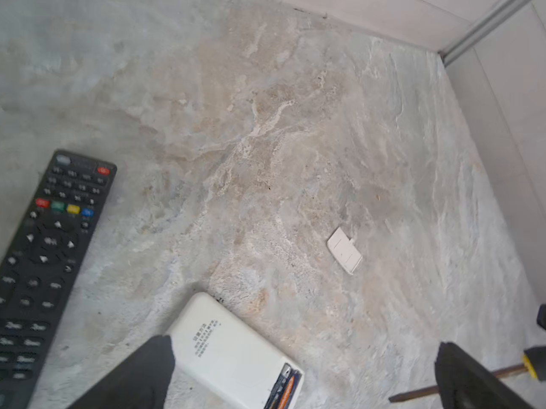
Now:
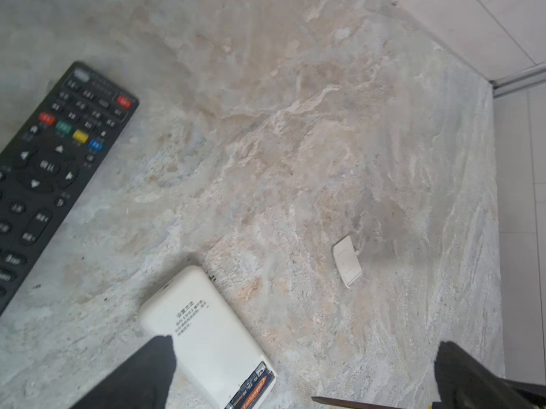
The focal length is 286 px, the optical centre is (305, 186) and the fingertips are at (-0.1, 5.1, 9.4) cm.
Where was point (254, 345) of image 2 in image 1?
[274, 350]
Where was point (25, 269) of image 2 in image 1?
[51, 332]
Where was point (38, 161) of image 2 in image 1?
[42, 239]
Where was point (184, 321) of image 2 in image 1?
[201, 342]
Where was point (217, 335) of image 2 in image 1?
[236, 349]
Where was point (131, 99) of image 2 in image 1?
[109, 166]
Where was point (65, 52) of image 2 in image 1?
[46, 146]
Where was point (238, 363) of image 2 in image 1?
[263, 370]
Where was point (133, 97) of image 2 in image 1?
[111, 165]
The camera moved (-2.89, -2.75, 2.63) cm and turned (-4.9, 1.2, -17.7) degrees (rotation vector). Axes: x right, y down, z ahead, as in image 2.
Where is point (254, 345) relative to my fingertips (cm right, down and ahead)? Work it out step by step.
In image 1: (274, 350)
Lens distortion: small
Without the rotation = (274, 350) rotated by (4.9, -1.2, 17.7) degrees = (226, 303)
Parallax in y = 303 − 345 = -42 px
Pixels from centre = 303 − 186 = 117 px
Depth = (focal length × move down − pixels from centre × move ahead) / parallax = (286 × (-2.75) − 117 × 2.63) / (-42) = (-786.5 − 307.71) / (-42) = -1094.21 / (-42) = 26.1 cm
Right of the camera ≈ -4.6 cm
Down from the camera ≈ 13.6 cm
Offset = (right, down, depth) − fingertips = (-4.6, 13.6, 26.1) − (-0.1, 5.1, 9.4) = (-4.5, 8.5, 16.7) cm
Between the fingers? no
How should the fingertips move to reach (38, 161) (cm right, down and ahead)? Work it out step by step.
In image 1: (42, 239)
Lens distortion: small, but non-square pixels can throw off triangulation
Depth ≈ 18.2 cm
Right of the camera = (x − centre x) × depth / focal length = (38 − 305) × 18.2 / 286 = -17.0 cm
Down from the camera = (y − centre y) × depth / focal length = (161 − 186) × 18.2 / 286 = -1.6 cm
Offset = (right, down, depth) − fingertips = (-17.0, -1.6, 18.2) − (-0.1, 5.1, 9.4) = (-16.9, -6.7, 8.8) cm
Between the fingers? no
